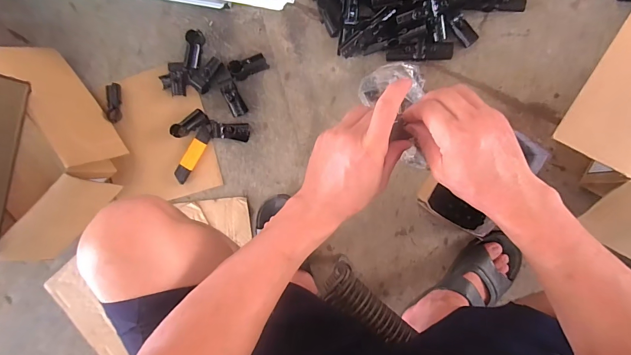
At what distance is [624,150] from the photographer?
529 mm

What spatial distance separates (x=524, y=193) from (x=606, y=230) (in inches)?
16.35

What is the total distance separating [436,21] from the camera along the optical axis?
670mm

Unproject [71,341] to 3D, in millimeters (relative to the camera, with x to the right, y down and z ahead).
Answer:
(-595, 401, 825)

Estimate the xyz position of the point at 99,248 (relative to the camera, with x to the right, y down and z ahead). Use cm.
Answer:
(-22.2, 7.3, 34.8)

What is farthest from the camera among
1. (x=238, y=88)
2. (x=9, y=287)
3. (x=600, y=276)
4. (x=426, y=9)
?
(x=9, y=287)

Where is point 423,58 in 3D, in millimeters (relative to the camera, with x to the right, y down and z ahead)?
(221, -242, 685)

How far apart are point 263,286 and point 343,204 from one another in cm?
11.6

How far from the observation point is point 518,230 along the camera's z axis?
30.9cm

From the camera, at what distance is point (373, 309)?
1.721 feet

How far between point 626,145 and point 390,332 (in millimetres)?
476

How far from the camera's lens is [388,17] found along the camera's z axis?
2.175 feet

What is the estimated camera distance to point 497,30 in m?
0.687

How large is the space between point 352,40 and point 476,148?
45.9cm

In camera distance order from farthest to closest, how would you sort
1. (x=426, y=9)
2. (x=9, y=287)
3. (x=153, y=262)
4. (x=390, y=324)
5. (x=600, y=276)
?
(x=9, y=287)
(x=426, y=9)
(x=390, y=324)
(x=153, y=262)
(x=600, y=276)

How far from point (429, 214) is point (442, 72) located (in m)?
0.299

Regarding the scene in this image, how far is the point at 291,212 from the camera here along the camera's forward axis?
356 millimetres

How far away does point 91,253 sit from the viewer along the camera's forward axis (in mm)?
353

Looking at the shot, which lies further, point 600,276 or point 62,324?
point 62,324

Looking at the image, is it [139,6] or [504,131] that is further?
[139,6]

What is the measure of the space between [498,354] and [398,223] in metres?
0.332

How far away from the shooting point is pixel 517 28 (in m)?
0.680

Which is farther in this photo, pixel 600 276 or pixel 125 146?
pixel 125 146
